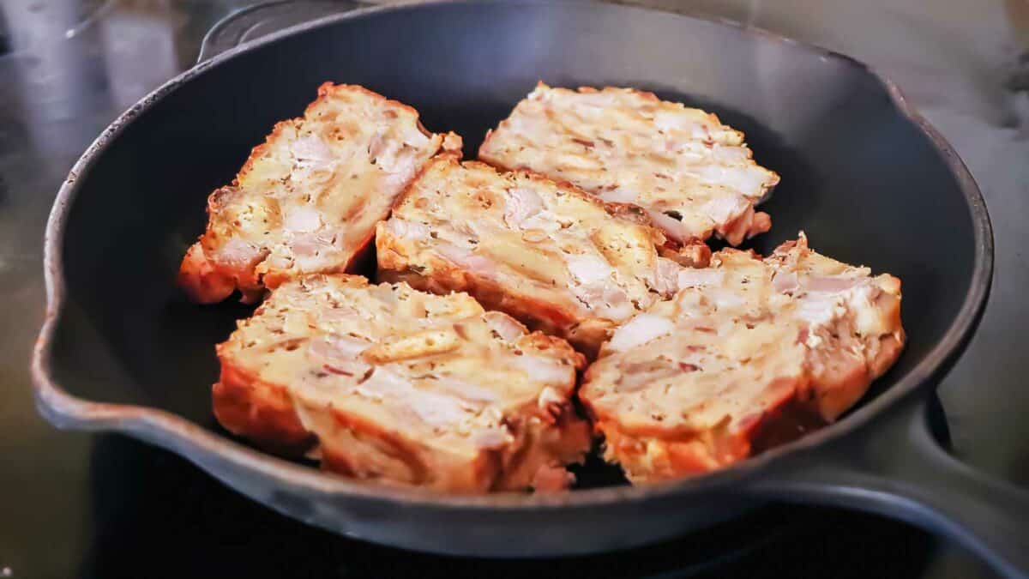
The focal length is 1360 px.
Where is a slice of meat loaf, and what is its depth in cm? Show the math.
Position in the image: (402, 389)
Edge pixels: (220, 352), (587, 425)
Span in the image = √((587 - 220)² + (425 - 352)²) = 374 px
True span ≈ 10.3 cm
Distance from the camera = focal length × true span / span in the image = 1360 × 10.3 / 374 = 37.5 cm
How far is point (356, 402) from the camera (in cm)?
36.3
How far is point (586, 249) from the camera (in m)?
0.428
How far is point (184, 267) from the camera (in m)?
0.428
